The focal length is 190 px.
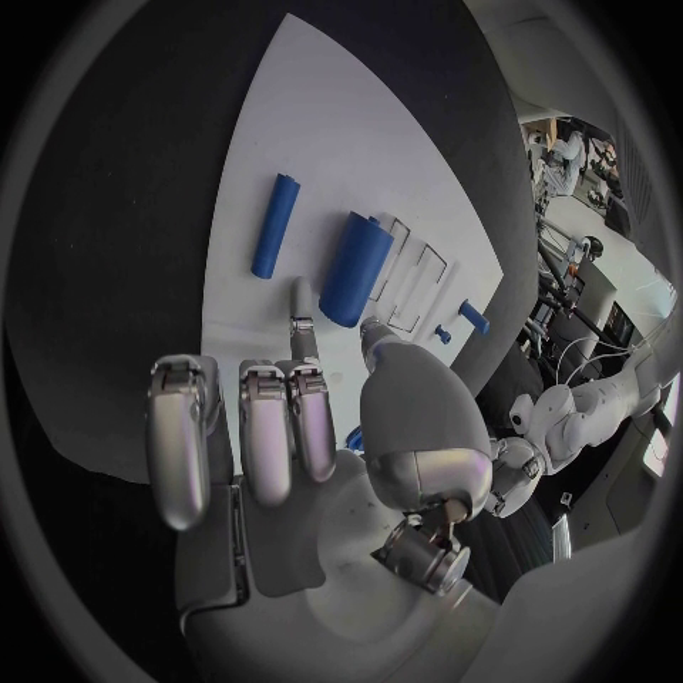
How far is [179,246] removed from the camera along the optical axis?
0.302ft

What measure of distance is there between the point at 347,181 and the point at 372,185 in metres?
0.019

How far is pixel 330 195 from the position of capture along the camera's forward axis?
0.114 meters

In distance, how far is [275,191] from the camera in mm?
91

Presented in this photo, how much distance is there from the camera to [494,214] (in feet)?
0.601

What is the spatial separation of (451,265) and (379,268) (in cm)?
12.4

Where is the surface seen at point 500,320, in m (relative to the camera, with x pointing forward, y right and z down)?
(0.357, 0.389, -0.038)

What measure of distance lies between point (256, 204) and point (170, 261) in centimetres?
6.6

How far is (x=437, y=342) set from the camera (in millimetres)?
246

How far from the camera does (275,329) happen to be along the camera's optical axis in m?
0.146

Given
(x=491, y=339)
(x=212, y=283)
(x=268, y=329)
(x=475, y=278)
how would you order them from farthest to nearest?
(x=491, y=339), (x=475, y=278), (x=268, y=329), (x=212, y=283)

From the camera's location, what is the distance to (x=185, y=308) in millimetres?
112

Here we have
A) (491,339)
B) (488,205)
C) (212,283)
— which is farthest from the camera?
(491,339)

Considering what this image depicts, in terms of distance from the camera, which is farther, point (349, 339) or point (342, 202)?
point (349, 339)

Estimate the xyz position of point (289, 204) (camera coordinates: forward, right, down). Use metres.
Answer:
(0.095, -0.027, -0.061)

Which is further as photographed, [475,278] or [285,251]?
[475,278]

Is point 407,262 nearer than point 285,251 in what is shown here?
No

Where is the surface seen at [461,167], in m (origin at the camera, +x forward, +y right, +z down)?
(0.135, 0.123, -0.137)

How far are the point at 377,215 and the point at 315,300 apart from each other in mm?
73

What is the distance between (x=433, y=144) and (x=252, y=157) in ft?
0.461

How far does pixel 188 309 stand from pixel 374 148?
0.529 feet

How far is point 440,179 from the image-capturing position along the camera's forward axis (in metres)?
0.133

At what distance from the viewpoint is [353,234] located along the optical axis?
115 millimetres
